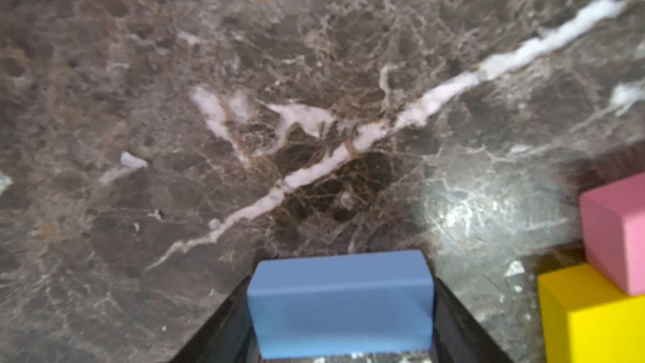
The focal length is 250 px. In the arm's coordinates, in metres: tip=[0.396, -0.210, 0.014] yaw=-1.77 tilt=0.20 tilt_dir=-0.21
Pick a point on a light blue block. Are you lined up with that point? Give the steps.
Light blue block: pixel (339, 305)
Spot straight below the gripper: (343, 289)
Error right in the picture ≈ -0.001 m
Error up in the picture ≈ 0.009 m (measured in the arm's xy plane; from this camera angle, the point appears below the landing spot)
Picture right, in the arm's axes = (cos(yaw), sin(yaw)) = (cos(-1.77), sin(-1.77)) = (-0.198, -0.980)
Picture up, in the arm's axes = (-sin(yaw), cos(yaw)) = (0.980, -0.198)
Move = error right × picture right + error up × picture up = -0.001 × (-0.198, -0.980) + 0.009 × (0.980, -0.198) = (0.009, -0.001) m
New position = tip + move = (0.396, -0.210) + (0.009, -0.001) = (0.405, -0.211) m
Distance to move = √(0.009² + (-0.001)²) = 0.009 m
Lined up (within 0.02 m)? 0.009 < 0.02, so yes
